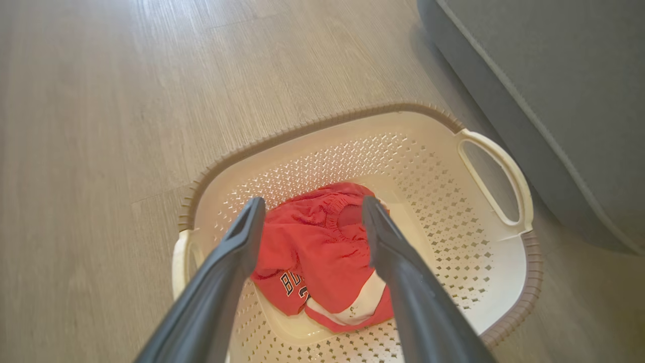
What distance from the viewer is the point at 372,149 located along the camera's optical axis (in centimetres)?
31.7

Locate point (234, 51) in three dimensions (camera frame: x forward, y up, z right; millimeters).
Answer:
(486, 244, -170)

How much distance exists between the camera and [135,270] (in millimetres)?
332

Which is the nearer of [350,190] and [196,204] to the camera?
[196,204]

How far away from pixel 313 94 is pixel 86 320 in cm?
47.7

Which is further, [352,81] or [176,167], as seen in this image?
[352,81]

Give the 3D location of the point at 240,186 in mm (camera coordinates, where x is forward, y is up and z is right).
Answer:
(258, -12, -83)

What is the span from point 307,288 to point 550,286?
38.8 cm

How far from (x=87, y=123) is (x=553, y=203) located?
2.422 feet

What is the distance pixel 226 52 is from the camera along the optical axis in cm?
48.4

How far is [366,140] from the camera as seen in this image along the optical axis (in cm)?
29.7

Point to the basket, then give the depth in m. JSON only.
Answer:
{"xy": [312, 126], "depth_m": 0.244}

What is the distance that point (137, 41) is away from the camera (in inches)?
18.83

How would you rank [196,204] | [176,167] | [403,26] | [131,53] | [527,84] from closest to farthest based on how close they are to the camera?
[196,204], [527,84], [176,167], [131,53], [403,26]

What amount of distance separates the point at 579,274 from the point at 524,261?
299 millimetres

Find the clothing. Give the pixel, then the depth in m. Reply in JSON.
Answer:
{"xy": [323, 257], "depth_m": 0.298}

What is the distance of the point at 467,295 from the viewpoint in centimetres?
26.5

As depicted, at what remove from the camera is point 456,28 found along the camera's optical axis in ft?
1.267

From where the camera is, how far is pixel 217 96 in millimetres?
445
